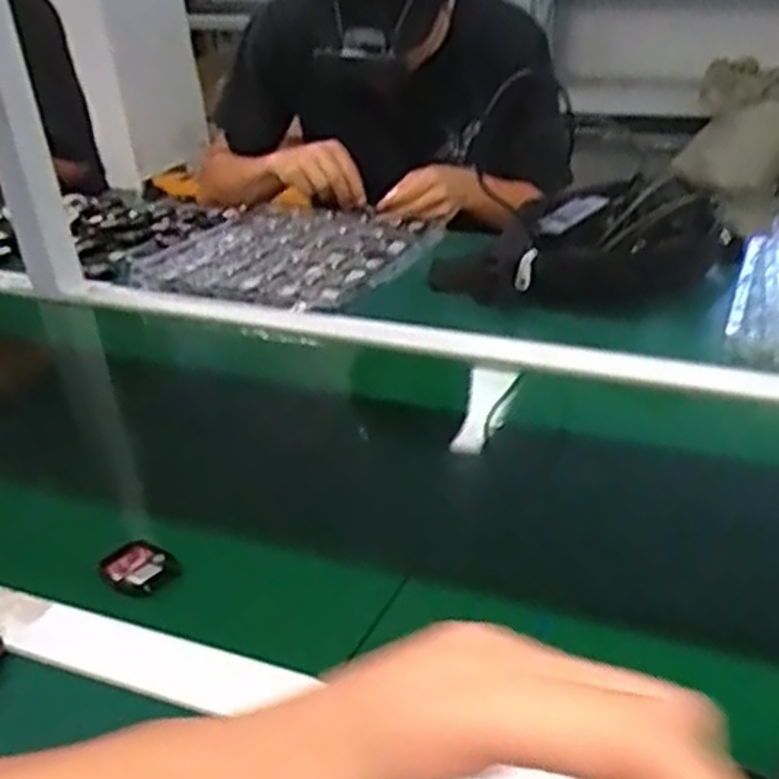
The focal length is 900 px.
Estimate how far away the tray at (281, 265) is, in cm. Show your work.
Edge pixels: (136, 257), (412, 265)
Actual span ≈ 33.0 cm
Apparent span = √((412 - 136)² + (265 - 257)²) = 276 px
Distance = focal length · actual span / apparent span = 900 · 33.0 / 276 = 107.6 cm
